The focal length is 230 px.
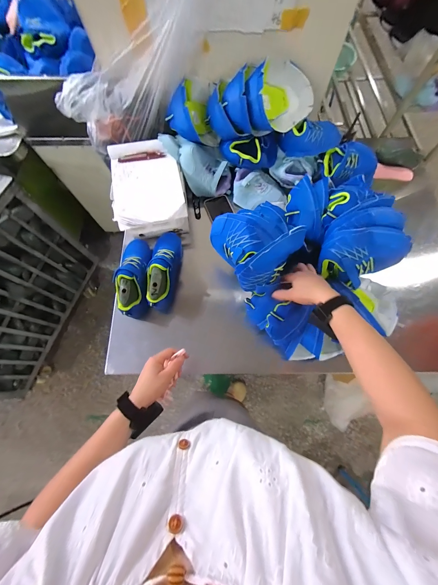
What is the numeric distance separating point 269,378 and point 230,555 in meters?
1.173

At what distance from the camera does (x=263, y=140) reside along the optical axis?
2.199 ft

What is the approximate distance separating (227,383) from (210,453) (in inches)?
43.01

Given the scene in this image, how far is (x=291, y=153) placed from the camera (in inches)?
26.94

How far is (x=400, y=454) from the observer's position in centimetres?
24.0

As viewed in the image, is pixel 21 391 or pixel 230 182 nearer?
pixel 230 182

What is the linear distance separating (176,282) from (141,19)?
637 millimetres

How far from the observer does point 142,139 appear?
0.721 metres

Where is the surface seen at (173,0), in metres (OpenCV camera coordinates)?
(-0.100, -0.643, 0.510)

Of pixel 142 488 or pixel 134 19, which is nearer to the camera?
pixel 142 488

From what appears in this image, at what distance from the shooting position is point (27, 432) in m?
1.287

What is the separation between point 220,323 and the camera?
32.97 inches

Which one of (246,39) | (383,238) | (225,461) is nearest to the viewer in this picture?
(225,461)

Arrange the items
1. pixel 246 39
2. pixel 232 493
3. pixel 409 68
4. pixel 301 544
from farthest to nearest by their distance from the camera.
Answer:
1. pixel 409 68
2. pixel 246 39
3. pixel 232 493
4. pixel 301 544

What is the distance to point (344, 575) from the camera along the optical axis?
158 mm

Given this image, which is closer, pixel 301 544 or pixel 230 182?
pixel 301 544

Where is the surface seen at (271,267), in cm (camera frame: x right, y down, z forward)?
(10.5, -5.0, 46.0)

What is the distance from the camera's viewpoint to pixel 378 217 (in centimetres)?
53.4

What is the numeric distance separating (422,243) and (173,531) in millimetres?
906

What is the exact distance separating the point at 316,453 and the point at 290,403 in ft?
0.861

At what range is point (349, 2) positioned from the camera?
559 mm

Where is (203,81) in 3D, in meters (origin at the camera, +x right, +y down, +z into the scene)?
(-0.045, -0.600, 0.659)

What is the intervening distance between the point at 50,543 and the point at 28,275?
1.109 m
